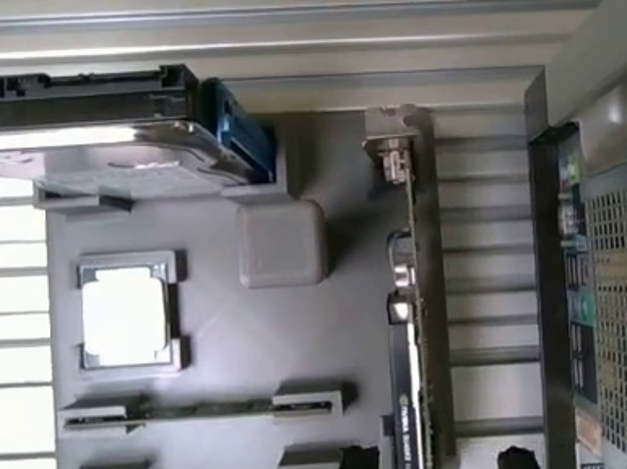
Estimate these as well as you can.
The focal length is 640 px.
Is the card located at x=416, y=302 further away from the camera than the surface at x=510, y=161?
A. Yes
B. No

B

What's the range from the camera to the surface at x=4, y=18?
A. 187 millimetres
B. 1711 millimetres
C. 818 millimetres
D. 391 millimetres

D

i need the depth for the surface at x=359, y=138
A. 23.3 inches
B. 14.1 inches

B

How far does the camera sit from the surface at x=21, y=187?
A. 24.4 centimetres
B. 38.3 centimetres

B

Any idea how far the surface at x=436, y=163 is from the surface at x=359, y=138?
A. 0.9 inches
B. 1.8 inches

B

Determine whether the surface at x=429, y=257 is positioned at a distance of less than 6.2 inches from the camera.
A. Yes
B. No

B

